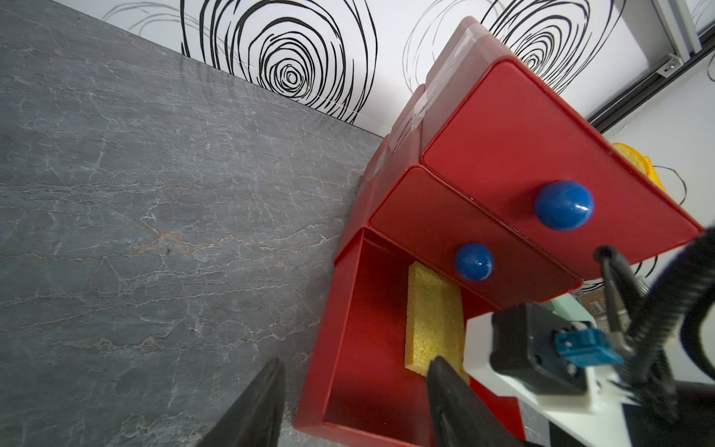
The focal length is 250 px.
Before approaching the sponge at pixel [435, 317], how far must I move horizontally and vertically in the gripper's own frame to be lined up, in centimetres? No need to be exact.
right by 9 cm, down by 13 cm
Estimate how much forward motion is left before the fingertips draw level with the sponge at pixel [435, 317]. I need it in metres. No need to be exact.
about 0.15 m
